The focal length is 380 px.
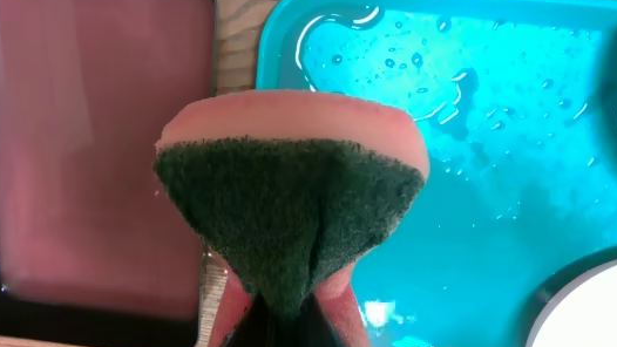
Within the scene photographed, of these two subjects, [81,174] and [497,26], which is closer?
[497,26]

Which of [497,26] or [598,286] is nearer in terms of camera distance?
[497,26]

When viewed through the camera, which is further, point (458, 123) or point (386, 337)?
point (386, 337)

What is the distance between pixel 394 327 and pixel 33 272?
302mm

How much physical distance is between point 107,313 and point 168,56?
216 millimetres

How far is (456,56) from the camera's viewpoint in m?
0.257

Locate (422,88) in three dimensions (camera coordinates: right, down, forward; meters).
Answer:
(0.077, -0.057, 0.263)

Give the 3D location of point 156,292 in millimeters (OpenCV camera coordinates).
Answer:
(-125, 98, 305)

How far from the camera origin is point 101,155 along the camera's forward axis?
0.274m

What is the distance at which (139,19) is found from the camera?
0.249 m

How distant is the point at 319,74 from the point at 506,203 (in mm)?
164

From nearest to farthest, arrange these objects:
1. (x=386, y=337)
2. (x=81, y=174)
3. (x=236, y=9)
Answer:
(x=236, y=9), (x=81, y=174), (x=386, y=337)

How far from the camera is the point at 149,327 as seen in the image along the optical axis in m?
0.305

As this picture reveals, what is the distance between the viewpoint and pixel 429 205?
0.285 metres

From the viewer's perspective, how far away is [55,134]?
26.9 cm

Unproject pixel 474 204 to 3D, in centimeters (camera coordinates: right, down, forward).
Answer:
(12.1, 2.3, 28.5)

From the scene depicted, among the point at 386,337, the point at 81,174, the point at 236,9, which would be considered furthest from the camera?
the point at 386,337

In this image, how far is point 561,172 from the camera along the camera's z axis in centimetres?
27.8

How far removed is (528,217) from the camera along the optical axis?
0.288 meters

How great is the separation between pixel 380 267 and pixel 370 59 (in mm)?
156

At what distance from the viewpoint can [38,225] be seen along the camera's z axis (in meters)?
0.288

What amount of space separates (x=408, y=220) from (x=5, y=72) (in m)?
0.311

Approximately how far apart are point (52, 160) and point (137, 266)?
0.105 meters
